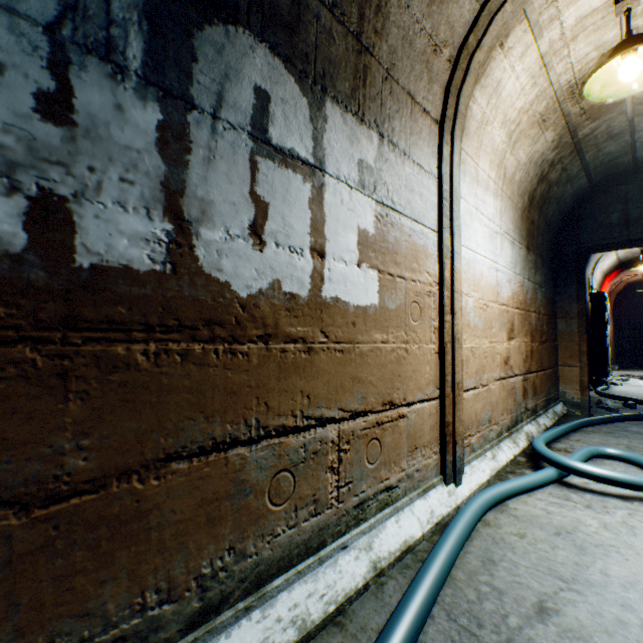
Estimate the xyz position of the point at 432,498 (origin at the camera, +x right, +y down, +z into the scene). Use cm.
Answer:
(59, 94, 171)

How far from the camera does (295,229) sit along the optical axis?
3.78 feet

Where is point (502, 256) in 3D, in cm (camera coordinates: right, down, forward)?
(160, -57, 284)

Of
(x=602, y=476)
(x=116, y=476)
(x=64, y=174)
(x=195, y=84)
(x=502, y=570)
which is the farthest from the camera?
(x=602, y=476)

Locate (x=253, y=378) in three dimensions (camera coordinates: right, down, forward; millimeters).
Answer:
(-213, 178, 1008)

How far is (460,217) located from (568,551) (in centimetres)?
191

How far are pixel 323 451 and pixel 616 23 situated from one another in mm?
3301

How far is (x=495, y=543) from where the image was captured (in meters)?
1.51

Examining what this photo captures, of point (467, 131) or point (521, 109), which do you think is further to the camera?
point (521, 109)

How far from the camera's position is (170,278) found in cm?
84

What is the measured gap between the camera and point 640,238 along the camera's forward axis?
3857mm

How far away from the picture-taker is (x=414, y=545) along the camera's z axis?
1467mm

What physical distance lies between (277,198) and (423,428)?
1.39 m

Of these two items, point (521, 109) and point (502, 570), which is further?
point (521, 109)

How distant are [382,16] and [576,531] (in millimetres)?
2665

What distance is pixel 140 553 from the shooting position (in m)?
0.77

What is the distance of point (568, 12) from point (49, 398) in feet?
10.8

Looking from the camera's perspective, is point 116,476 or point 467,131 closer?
point 116,476

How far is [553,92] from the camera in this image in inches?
102

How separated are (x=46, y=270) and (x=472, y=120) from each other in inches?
103

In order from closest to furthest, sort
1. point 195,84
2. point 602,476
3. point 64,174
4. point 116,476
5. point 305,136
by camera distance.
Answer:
1. point 64,174
2. point 116,476
3. point 195,84
4. point 305,136
5. point 602,476

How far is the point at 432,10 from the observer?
1.68 meters

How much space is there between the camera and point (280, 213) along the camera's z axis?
43.5 inches
